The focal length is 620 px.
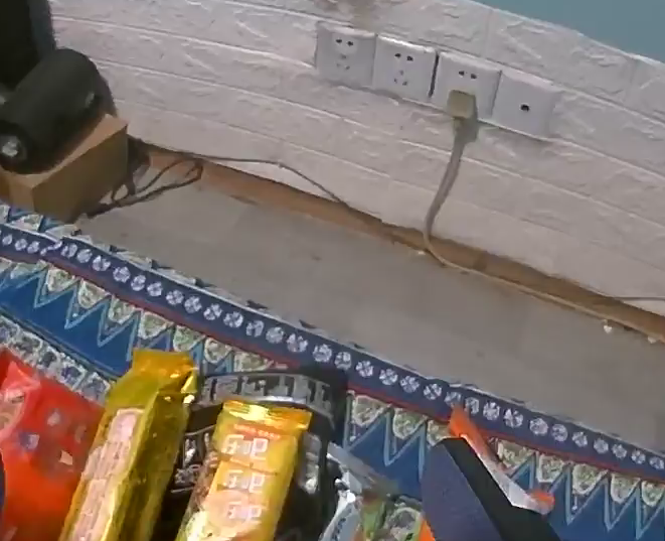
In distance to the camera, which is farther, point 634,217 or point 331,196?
point 331,196

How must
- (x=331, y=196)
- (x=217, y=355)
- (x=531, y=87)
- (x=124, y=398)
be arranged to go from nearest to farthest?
1. (x=124, y=398)
2. (x=217, y=355)
3. (x=531, y=87)
4. (x=331, y=196)

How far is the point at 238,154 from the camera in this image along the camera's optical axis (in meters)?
1.025

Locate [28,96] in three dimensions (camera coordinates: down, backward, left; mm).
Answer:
(-282, -869, 469)

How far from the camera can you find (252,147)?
39.52 inches

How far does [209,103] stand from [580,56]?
57.8cm

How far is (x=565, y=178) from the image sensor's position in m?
0.827

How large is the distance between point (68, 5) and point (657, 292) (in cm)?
106.5

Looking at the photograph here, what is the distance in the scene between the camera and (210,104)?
3.175ft

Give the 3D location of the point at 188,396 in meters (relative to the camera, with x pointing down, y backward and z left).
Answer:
(0.067, -0.318, 0.075)

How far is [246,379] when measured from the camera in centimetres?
33.0

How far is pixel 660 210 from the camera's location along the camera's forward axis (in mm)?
793

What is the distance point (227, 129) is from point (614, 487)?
0.832m

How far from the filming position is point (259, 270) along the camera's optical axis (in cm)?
94.6

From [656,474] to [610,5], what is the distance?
1.819 ft

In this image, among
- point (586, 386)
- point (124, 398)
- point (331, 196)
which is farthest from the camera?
point (331, 196)

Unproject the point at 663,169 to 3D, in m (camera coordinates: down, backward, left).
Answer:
(-0.135, -0.752, -0.456)

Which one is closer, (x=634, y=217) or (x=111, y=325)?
(x=111, y=325)

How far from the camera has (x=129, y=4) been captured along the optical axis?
2.908ft

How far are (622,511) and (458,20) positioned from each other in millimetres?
617

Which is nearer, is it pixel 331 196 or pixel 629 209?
pixel 629 209

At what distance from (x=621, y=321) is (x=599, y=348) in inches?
2.70

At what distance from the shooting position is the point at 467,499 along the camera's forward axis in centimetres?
9.4
